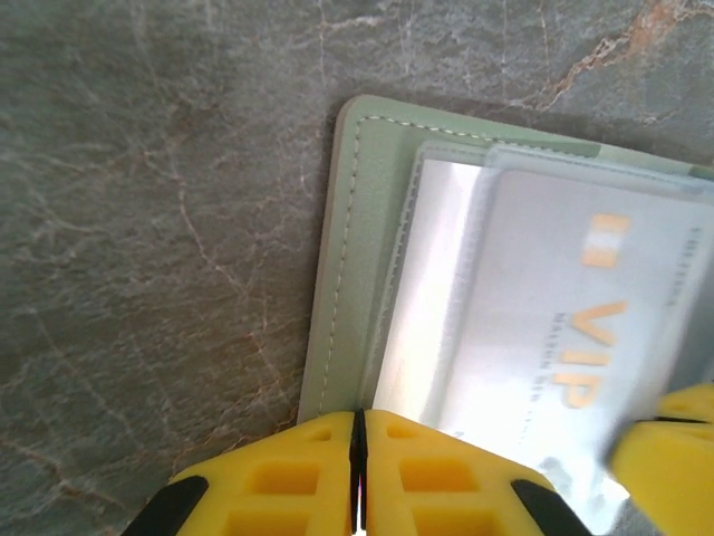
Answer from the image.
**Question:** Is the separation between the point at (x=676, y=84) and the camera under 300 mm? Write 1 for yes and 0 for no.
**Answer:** 1

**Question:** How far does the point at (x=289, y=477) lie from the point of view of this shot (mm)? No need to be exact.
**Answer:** 71 mm.

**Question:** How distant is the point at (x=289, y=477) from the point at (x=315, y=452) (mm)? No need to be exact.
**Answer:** Roughly 6 mm.

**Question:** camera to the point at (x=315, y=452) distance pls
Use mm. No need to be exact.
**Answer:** It's 71 mm away.

